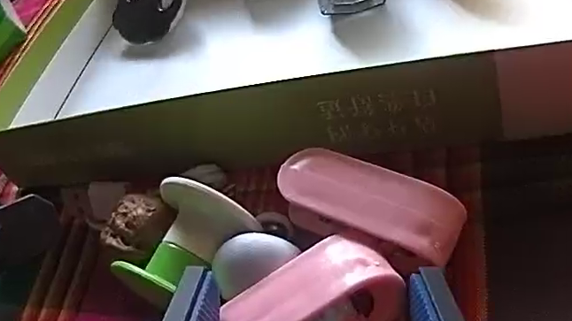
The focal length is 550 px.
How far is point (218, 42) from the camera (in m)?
0.242
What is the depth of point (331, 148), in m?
0.166
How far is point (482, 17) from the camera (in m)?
0.193
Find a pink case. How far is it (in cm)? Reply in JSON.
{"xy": [391, 212], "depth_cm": 12.8}
